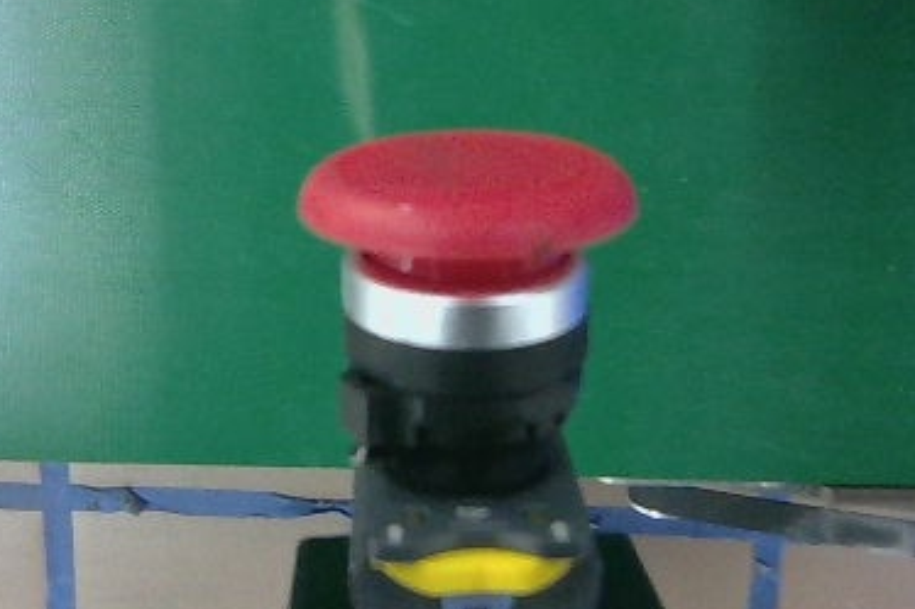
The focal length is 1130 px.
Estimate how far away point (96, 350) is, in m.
0.291
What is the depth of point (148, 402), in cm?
29.3
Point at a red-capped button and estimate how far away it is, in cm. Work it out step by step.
Pixel: (448, 209)
Opposite edges: (299, 210), (634, 210)
Span in the image = 634 - 299 = 335 px
Real span ≈ 4.1 cm
Distance from the camera = focal length × real span / span in the image = 1130 × 4.1 / 335 = 13.8 cm
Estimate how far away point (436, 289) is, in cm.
13.1
